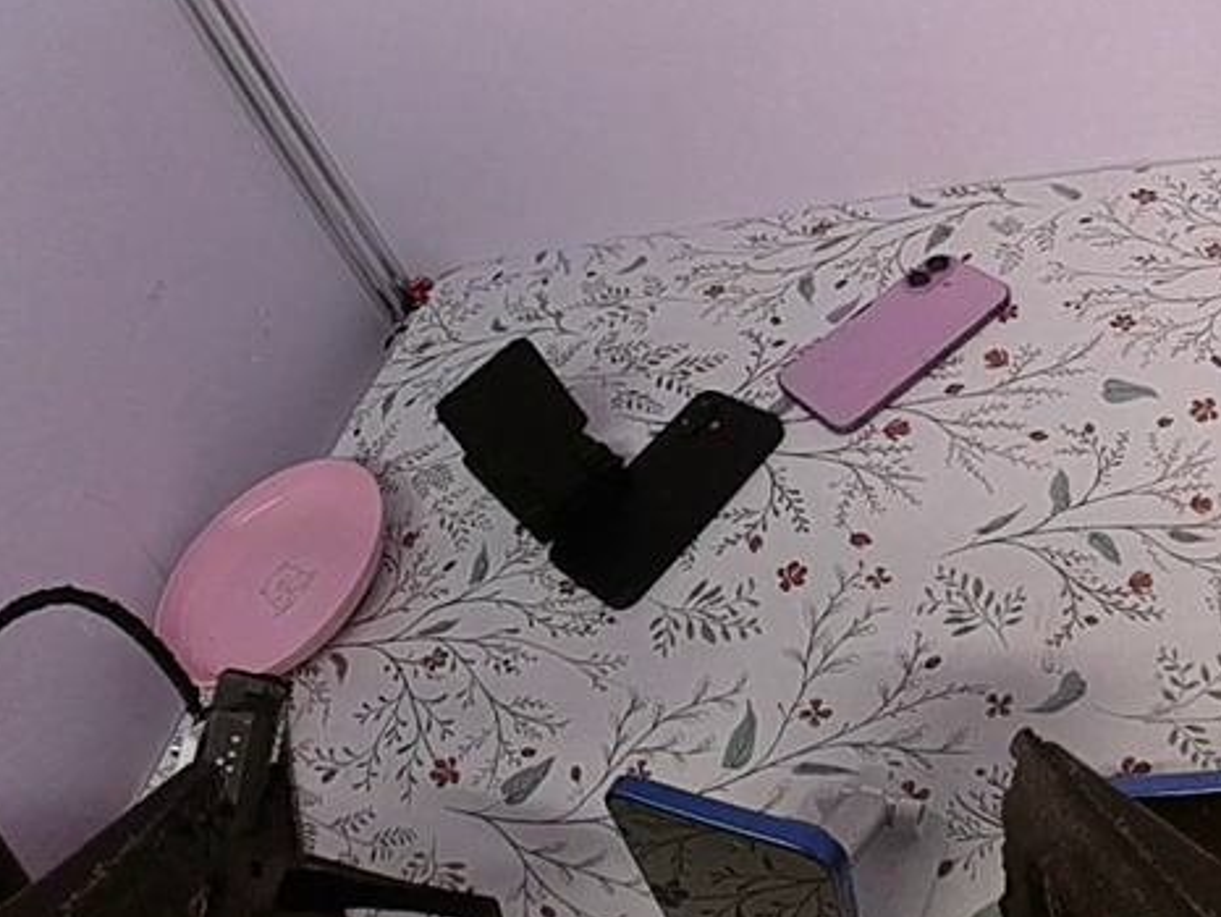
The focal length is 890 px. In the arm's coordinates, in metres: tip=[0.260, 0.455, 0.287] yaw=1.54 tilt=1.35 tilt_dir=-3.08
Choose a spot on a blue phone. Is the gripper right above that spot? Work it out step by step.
Blue phone: pixel (750, 886)
Spot straight below the gripper: below the picture
Gap right in the picture ≈ -0.027 m
Gap up in the picture ≈ 0.037 m
Picture right, in the arm's axes = (cos(yaw), sin(yaw)) = (cos(1.54), sin(1.54)) = (0.031, 1.000)
Picture up, in the arm's axes = (-sin(yaw), cos(yaw)) = (-1.000, 0.031)
Move = gap right * picture right + gap up * picture up = -0.027 * (0.031, 1.000) + 0.037 * (-1.000, 0.031) = (-0.038, -0.026) m
Goal = tip + move = (0.260, 0.455) + (-0.038, -0.026) = (0.222, 0.429) m
Distance to move = sqrt((-0.038)^2 + (-0.026)^2) = 0.046 m
Lined up (within 0.02 m)? 0.046 >= 0.02, so no
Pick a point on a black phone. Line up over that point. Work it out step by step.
Black phone: pixel (703, 457)
Spot straight below the gripper: below the picture
Gap right in the picture ≈ -0.059 m
Gap up in the picture ≈ 0.325 m
Picture right, in the arm's axes = (cos(yaw), sin(yaw)) = (cos(1.54), sin(1.54)) = (0.031, 1.000)
Picture up, in the arm's axes = (-sin(yaw), cos(yaw)) = (-1.000, 0.031)
Move = gap right * picture right + gap up * picture up = -0.059 * (0.031, 1.000) + 0.325 * (-1.000, 0.031) = (-0.327, -0.049) m
Goal = tip + move = (0.260, 0.455) + (-0.327, -0.049) = (-0.067, 0.406) m
Distance to move = sqrt((-0.327)^2 + (-0.049)^2) = 0.331 m
Already lined up (within 0.02 m)? 0.331 >= 0.02, so no
